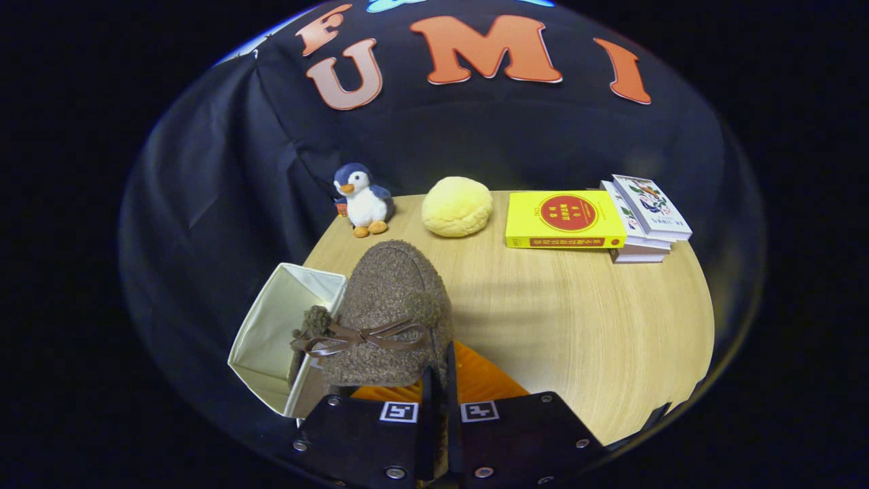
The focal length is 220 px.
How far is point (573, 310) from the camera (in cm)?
35.0
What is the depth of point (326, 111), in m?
0.597
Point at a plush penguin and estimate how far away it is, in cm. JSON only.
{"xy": [364, 201], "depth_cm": 56.7}
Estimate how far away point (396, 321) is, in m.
0.125
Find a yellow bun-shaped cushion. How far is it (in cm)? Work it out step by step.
Pixel: (457, 206)
Edges: (421, 207), (493, 207)
Size in the image = 493 − 421 = 72 px
Real size ≈ 16.4 cm
Distance from the camera = focal length × real size ÷ size in the image = 220 × 16.4 ÷ 72 = 50.1 cm
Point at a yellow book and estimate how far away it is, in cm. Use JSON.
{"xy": [565, 219], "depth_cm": 43.5}
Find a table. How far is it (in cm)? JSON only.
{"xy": [597, 326], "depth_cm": 31.4}
